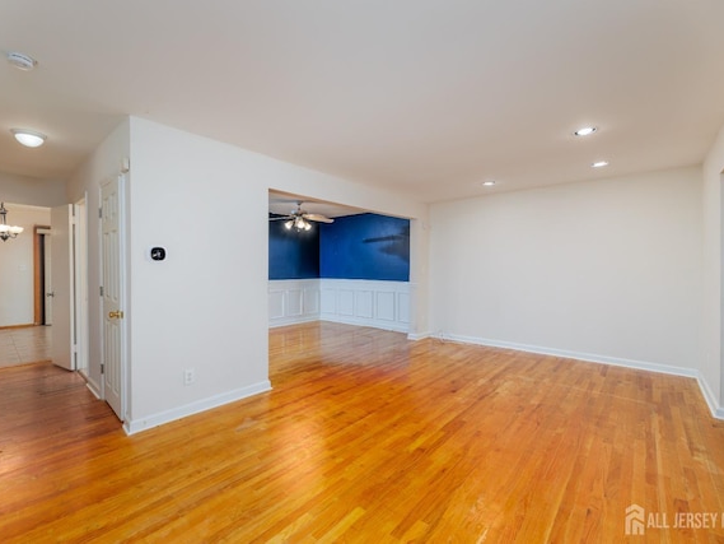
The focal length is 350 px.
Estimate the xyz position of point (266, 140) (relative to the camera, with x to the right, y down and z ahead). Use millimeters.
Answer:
(-912, -1245, 3342)

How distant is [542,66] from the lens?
215 cm

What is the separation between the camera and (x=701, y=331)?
14.1 ft

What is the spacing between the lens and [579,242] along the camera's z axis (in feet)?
17.0

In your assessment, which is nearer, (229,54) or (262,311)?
(229,54)

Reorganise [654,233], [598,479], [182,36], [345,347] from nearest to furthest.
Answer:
[182,36] → [598,479] → [654,233] → [345,347]

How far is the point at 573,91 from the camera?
246 centimetres

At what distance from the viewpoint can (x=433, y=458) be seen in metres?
2.57

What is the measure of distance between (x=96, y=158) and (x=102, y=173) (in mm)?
337

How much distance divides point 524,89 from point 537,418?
2.74 m

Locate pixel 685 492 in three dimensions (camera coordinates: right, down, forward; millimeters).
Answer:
(1977, 1350, 2231)

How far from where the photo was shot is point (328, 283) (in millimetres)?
8831

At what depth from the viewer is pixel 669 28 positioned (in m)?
1.84

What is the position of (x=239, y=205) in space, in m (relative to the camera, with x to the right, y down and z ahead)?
(-1.25, -0.67, 3.58)

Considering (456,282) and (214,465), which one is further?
(456,282)

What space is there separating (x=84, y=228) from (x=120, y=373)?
7.81 ft

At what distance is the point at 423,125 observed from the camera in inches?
120

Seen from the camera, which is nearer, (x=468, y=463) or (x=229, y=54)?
(x=229, y=54)

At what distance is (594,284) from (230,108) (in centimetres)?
509

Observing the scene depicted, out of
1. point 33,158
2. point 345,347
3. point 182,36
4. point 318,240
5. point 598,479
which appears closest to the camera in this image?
point 182,36

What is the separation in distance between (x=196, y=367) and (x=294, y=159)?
237 centimetres

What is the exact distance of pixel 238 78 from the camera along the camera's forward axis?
225 cm

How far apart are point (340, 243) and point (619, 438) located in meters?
6.58
